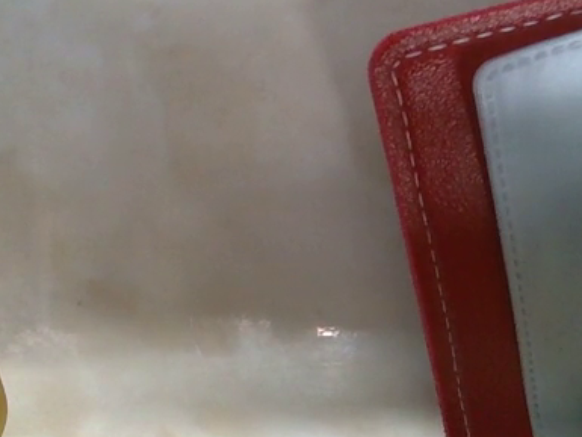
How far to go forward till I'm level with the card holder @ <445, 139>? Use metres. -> 0.009
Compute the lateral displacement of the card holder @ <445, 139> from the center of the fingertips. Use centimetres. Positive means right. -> 2.1
